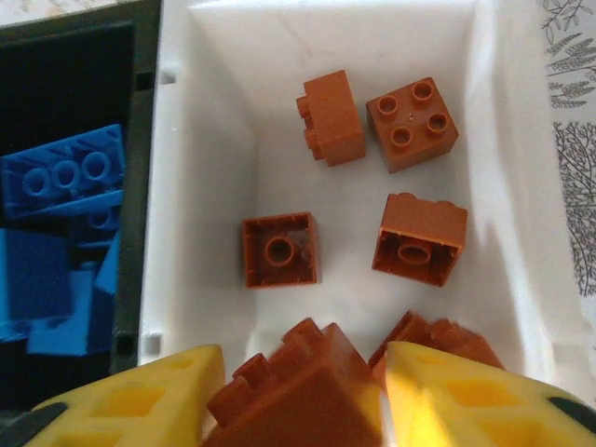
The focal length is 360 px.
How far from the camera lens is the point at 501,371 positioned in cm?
7.2

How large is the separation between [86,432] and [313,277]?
10.5 centimetres

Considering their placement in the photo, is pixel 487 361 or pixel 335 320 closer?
pixel 487 361

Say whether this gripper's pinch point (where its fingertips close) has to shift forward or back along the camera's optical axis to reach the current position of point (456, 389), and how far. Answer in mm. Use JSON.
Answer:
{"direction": "back", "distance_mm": 23}

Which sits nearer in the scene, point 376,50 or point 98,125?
point 376,50

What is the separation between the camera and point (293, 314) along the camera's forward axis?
178 mm

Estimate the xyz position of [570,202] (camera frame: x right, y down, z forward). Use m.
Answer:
(0.122, -0.009, 0.162)

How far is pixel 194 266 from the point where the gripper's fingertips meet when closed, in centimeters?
5.2

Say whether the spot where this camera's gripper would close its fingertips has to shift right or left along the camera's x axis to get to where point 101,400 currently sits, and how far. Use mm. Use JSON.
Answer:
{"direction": "left", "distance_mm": 37}

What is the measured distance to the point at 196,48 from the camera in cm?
13.0

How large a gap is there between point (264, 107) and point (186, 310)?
0.114 m

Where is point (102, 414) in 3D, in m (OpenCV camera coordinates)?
(-0.035, 0.033, 0.063)

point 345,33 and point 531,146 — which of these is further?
point 345,33

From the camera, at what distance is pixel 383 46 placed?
5.71 inches

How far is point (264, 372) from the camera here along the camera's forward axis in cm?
7.7

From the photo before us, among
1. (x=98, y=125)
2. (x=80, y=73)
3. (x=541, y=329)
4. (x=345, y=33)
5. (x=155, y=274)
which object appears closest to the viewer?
(x=541, y=329)

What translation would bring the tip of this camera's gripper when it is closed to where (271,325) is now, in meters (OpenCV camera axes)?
(-0.016, 0.015, 0.086)

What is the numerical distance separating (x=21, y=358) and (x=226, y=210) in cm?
13.9

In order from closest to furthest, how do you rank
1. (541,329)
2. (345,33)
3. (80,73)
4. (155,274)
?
(541,329), (155,274), (345,33), (80,73)

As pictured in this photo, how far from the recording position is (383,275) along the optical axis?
0.172 m

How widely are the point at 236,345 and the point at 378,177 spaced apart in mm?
103

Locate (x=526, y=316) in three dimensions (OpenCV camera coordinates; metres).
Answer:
(0.060, 0.025, 0.096)

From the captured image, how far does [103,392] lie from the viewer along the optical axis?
2.65 inches

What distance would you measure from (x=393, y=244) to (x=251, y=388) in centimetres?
10.3

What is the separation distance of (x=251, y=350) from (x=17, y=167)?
0.142 meters

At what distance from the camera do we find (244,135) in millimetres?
177

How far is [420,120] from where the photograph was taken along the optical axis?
160 millimetres
